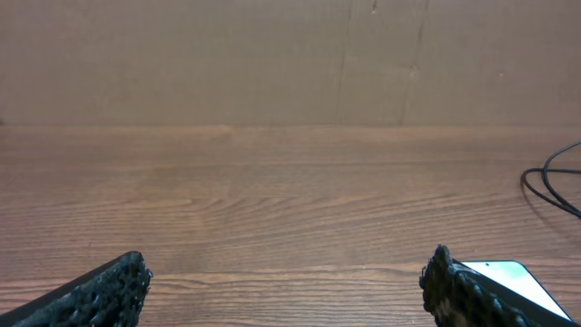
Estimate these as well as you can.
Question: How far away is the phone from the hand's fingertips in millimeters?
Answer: Approx. 305 millimetres

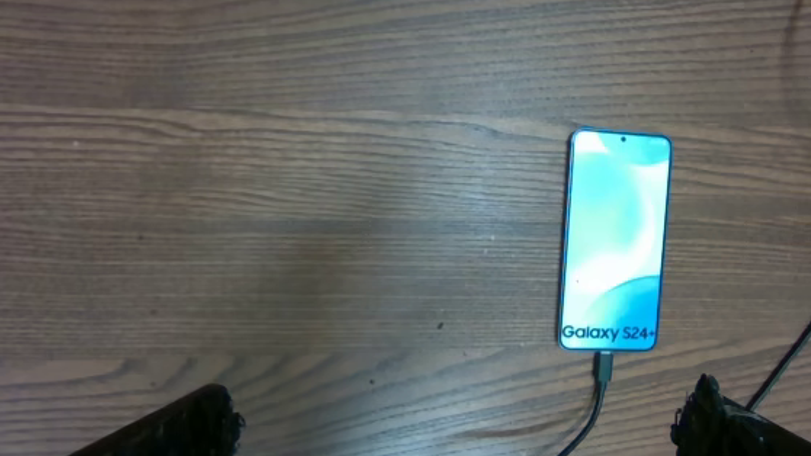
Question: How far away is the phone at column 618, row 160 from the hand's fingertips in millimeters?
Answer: Approx. 279 millimetres

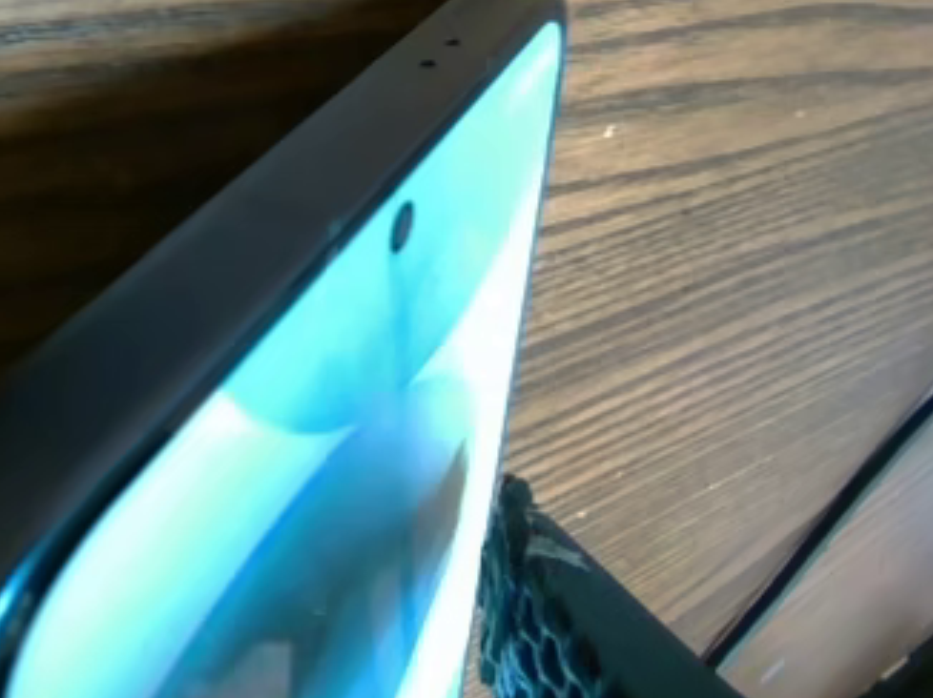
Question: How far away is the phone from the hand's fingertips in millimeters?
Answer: Approx. 47 millimetres

